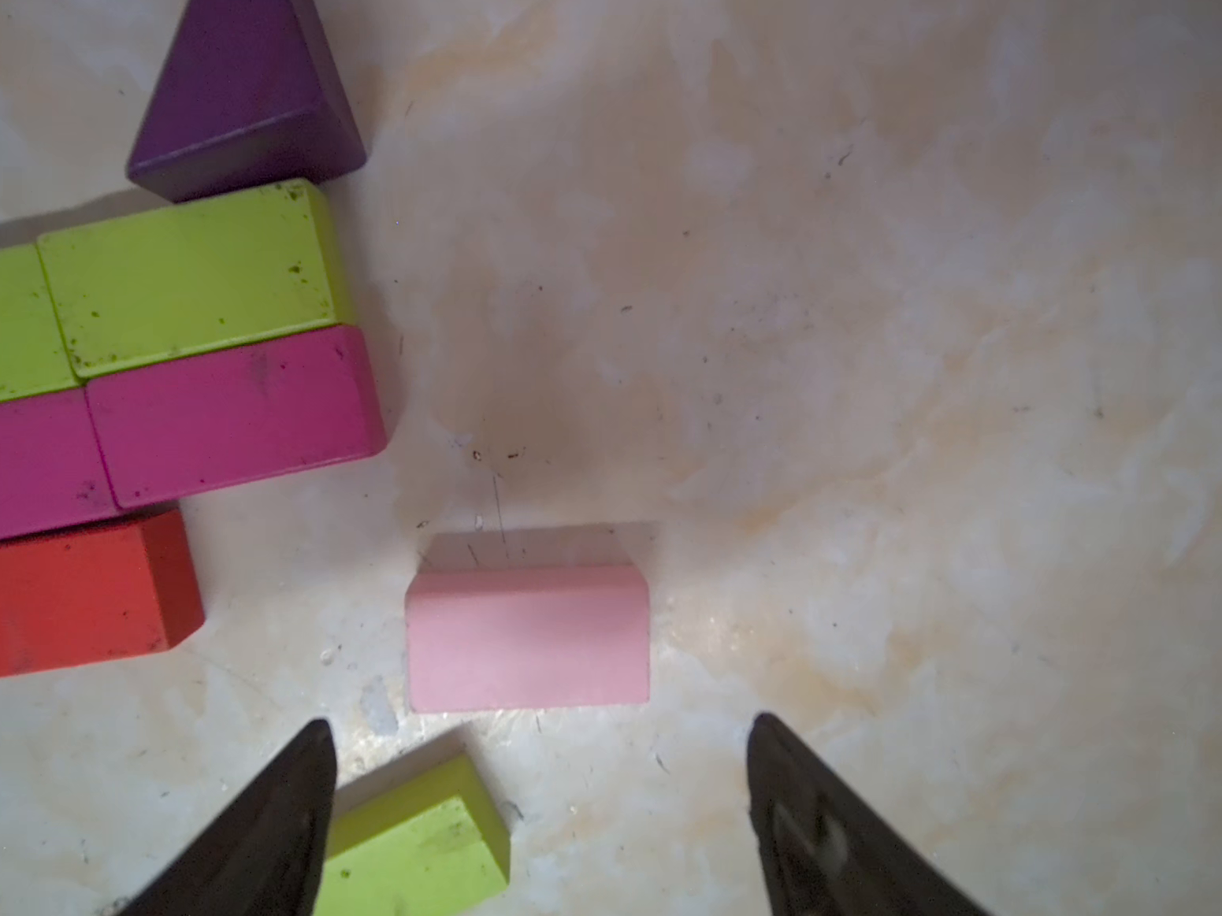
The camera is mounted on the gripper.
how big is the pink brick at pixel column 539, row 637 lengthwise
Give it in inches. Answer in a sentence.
The physical length of the pink brick at pixel column 539, row 637 comes to roughly 2.4 inches.

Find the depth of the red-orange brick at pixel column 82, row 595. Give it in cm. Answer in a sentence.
The depth of the red-orange brick at pixel column 82, row 595 is 12.5 centimetres.

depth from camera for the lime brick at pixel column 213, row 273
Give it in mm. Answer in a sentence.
The range from the camera to the lime brick at pixel column 213, row 273 is 117 millimetres.

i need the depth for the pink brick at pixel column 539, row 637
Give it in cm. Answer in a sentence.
In camera coordinates, the pink brick at pixel column 539, row 637 has a depth of 13.1 centimetres.

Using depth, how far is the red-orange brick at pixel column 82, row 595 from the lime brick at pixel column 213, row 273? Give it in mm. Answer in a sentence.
distance from the red-orange brick at pixel column 82, row 595 to the lime brick at pixel column 213, row 273 is roughly 77 millimetres

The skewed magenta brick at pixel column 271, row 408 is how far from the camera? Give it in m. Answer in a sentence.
The distance from the camera to the skewed magenta brick at pixel column 271, row 408 is 0.121 metres.

